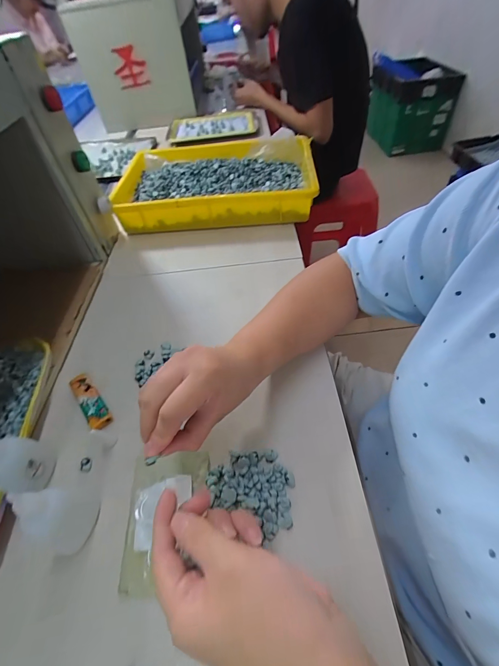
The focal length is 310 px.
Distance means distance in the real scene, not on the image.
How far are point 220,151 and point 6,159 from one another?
0.41 m

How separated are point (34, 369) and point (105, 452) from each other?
5.57 inches

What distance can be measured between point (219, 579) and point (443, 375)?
0.23m

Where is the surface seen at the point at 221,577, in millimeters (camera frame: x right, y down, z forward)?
(-15, 129, 166)

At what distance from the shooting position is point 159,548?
0.20 meters

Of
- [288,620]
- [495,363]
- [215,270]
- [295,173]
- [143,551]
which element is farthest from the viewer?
[295,173]

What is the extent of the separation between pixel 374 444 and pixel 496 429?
7.23 inches

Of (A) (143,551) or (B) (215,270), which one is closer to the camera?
(A) (143,551)

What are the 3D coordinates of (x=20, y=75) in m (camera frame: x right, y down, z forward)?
(-0.271, -0.304, 0.371)

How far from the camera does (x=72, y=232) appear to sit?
49.4 cm

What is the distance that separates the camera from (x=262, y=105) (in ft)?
3.40

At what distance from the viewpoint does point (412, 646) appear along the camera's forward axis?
32.3cm

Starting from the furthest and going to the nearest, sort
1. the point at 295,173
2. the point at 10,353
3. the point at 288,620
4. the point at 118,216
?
the point at 295,173, the point at 118,216, the point at 10,353, the point at 288,620

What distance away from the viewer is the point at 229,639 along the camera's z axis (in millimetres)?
158

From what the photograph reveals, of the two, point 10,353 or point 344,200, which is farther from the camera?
point 344,200

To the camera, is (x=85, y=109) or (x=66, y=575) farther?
(x=85, y=109)

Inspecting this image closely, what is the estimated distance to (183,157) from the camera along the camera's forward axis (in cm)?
68.9

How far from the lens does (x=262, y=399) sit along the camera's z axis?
0.34 metres

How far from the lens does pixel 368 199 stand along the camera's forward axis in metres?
1.20

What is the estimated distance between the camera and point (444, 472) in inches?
9.90

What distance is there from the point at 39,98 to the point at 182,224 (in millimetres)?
249

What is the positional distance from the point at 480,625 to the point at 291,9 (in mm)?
1180

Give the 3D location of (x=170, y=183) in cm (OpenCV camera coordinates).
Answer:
(-16.4, -31.2, 65.4)
